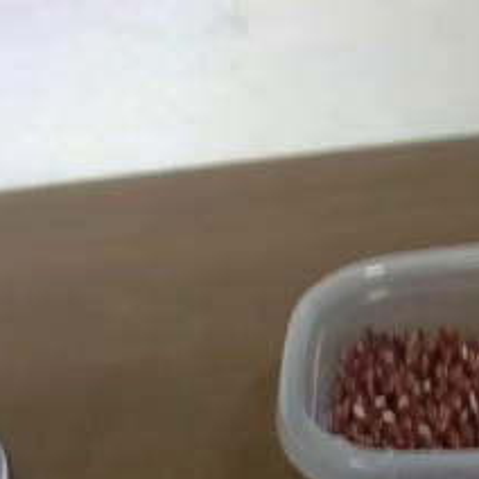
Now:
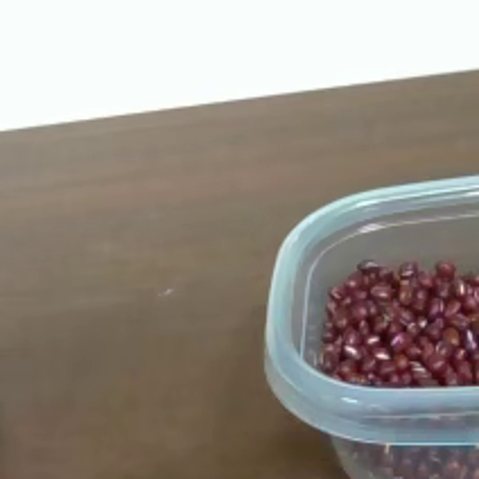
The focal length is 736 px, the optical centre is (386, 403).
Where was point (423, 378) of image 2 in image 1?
[428, 440]
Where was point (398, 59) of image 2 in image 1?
[406, 125]
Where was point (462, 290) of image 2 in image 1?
[465, 354]
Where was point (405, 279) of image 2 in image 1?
[410, 343]
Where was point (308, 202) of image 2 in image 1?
[319, 263]
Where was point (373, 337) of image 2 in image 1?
[380, 400]
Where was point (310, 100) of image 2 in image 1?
[321, 163]
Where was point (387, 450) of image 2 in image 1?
out of view
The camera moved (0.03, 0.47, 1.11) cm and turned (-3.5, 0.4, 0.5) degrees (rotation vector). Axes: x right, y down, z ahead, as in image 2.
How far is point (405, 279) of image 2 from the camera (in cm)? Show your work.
Match in image 1: (410, 343)
Lens distortion: small
Corrected for the turn = (410, 343) rotated by (3.5, -0.4, -0.5) degrees = (404, 297)
Disparity in y = 297 − 279 = 18 px
Pixels from centre = 297 − 403 = -106 px
Depth = (focal length × move down − pixels from centre × move ahead) ÷ disparity = (736 × 0.47 − (-106) × 1.11) ÷ 18 = (345.92 − (-117.66)) ÷ 18 = 463.58 ÷ 18 = 25.8 cm
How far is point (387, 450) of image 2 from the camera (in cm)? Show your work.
Match in image 1: out of view, so can't triangulate
Estimated depth ≈ 20.7 cm
